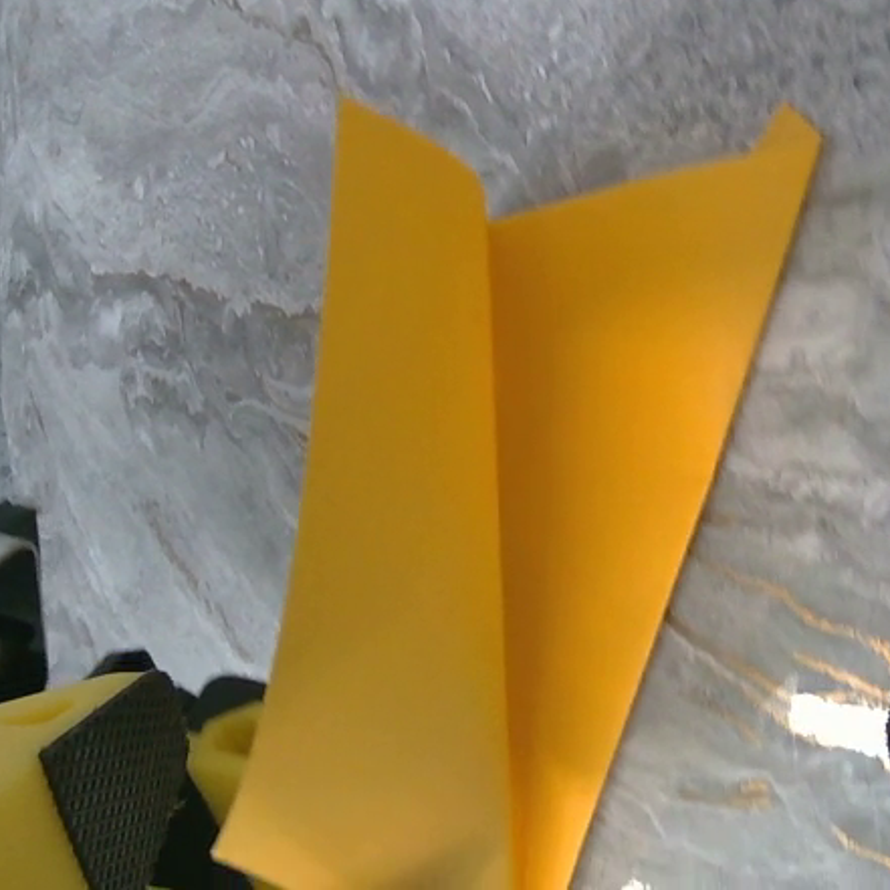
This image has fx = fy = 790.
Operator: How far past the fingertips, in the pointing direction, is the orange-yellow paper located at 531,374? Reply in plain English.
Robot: The axial distance from the jaws to the orange-yellow paper located at 531,374 is 89mm.
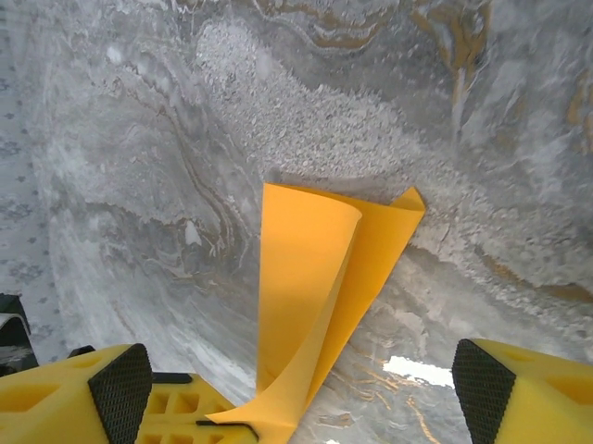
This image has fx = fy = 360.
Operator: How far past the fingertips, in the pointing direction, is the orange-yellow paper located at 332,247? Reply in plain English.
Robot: The axial distance from the jaws to the orange-yellow paper located at 332,247 is 70mm.
